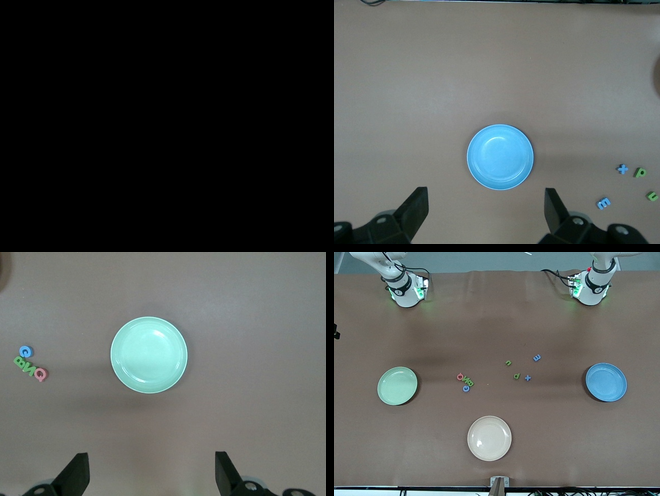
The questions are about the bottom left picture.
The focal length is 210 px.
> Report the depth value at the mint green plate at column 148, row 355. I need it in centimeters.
57.5
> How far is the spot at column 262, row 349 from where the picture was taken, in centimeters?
56.4
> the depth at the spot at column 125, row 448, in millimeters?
630
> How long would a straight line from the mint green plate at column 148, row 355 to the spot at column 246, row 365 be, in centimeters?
26.5
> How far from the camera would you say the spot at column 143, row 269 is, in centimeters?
54.1
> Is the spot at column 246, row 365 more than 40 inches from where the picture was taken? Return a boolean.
False
